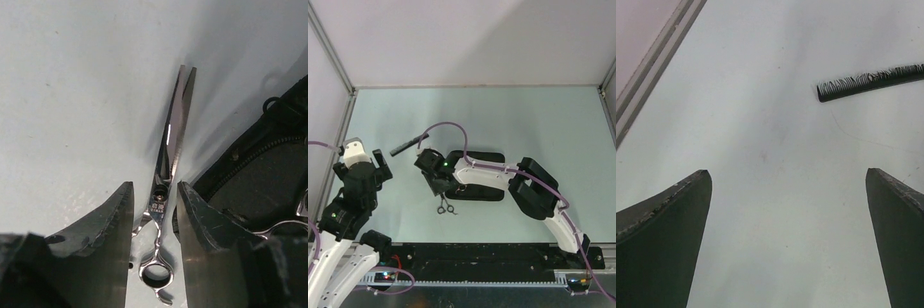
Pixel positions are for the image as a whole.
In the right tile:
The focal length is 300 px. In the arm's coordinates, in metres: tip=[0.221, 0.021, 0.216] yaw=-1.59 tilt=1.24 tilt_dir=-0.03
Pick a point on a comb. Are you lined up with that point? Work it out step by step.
Comb: pixel (876, 81)
Spot straight below the gripper: (785, 223)
Offset right in the image ≈ 0.123 m
Offset up in the image ≈ 0.184 m
Image right, in the arm's axes = (cos(yaw), sin(yaw)) = (cos(-1.59), sin(-1.59)) = (-0.019, -1.000)
Image up, in the arm's axes = (-sin(yaw), cos(yaw)) = (1.000, -0.019)
Move = offset right × image right + offset up × image up = 0.123 × (-0.019, -1.000) + 0.184 × (1.000, -0.019) = (0.182, -0.126) m
New position = tip + move = (0.221, 0.021) + (0.182, -0.126) = (0.403, -0.105) m
Length of the move = √(0.182² + (-0.126)²) = 0.221 m
Lined up (within 0.02 m)? 0.221 ≥ 0.02, so no
